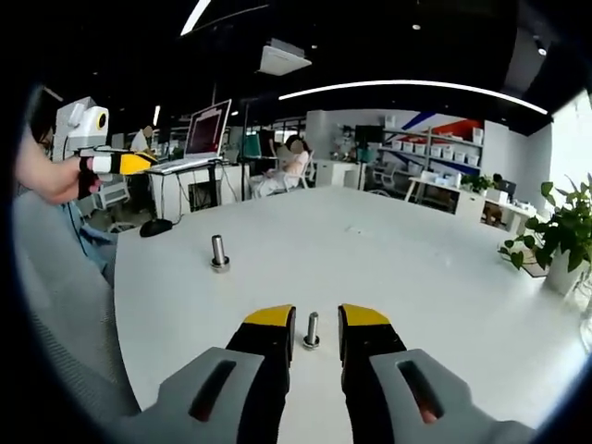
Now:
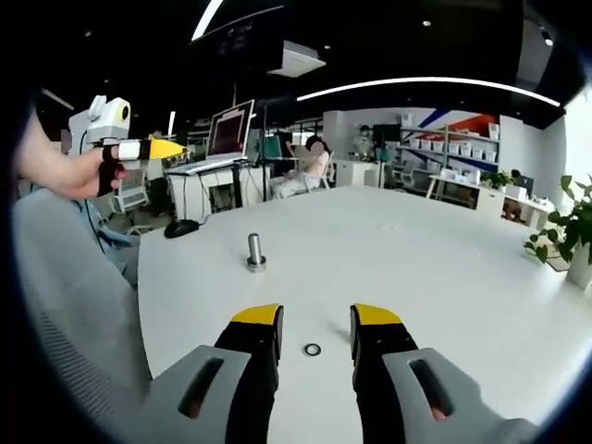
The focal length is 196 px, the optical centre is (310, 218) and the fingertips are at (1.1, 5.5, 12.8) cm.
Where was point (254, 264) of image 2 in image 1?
[218, 264]
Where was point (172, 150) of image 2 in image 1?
[140, 164]
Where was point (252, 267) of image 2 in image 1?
[216, 268]
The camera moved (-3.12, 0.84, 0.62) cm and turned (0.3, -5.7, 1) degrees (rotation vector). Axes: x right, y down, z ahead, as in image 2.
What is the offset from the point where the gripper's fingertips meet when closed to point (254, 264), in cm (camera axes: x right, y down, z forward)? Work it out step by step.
Match in image 1: (218, 264)
Lens distortion: too large to triangulate
Depth ~ 31.2 cm
Right of the camera ~ -9.3 cm
Down from the camera ~ 7.6 cm
From the fingertips = (right, down, depth) - fingertips = (-9.3, 7.6, 31.2) - (1.1, 5.5, 12.8) = (-10.4, 2.1, 18.4) cm
Is that point where the fingertips would close? no
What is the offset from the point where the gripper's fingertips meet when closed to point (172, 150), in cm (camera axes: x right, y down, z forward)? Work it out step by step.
Match in image 1: (140, 164)
Lens distortion: too large to triangulate
Depth ~ 21.1 cm
Right of the camera ~ -19.2 cm
Down from the camera ~ -9.6 cm
From the fingertips = (right, down, depth) - fingertips = (-19.2, -9.6, 21.1) - (1.1, 5.5, 12.8) = (-20.3, -15.1, 8.3) cm
Is that point where the fingertips would close? no
